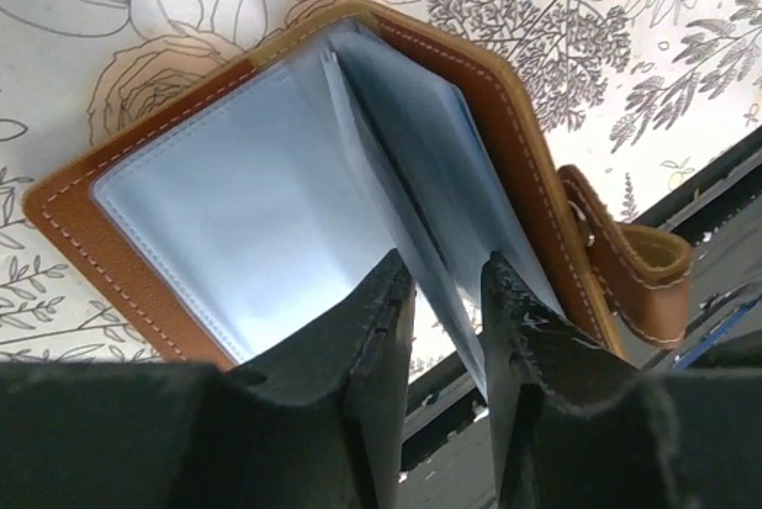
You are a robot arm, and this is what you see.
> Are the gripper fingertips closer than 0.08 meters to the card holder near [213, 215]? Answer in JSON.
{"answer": true}
